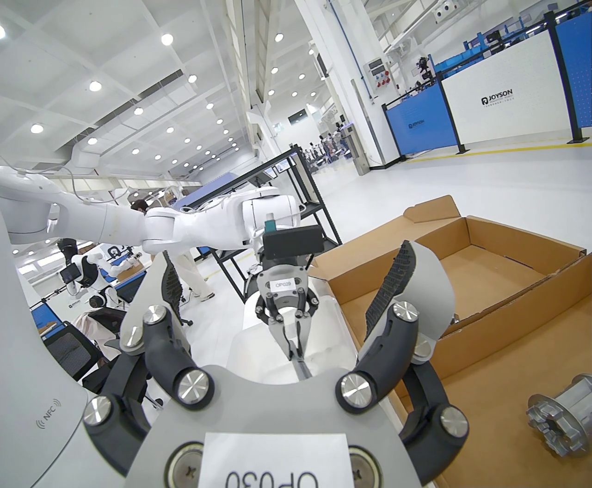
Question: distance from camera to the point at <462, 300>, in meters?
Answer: 0.354

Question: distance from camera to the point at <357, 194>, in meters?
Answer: 3.873

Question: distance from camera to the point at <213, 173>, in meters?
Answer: 5.948

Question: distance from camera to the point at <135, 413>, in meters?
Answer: 0.068

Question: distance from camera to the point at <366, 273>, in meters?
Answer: 0.472

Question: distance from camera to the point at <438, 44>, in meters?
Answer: 4.228

